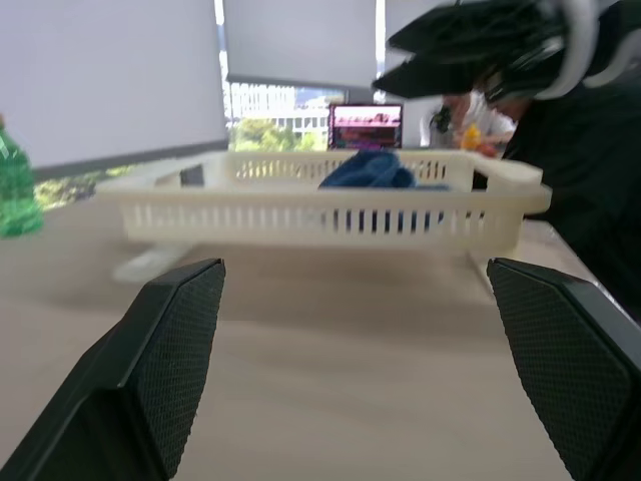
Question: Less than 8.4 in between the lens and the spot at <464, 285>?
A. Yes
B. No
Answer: B.

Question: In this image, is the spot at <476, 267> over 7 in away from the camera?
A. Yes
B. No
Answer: A.

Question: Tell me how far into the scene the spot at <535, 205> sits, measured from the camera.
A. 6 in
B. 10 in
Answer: B.

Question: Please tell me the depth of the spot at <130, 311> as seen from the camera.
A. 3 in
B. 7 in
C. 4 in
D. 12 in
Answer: A.

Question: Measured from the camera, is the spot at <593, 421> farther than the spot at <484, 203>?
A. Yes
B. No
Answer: B.

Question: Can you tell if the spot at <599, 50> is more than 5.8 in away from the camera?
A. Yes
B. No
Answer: A.

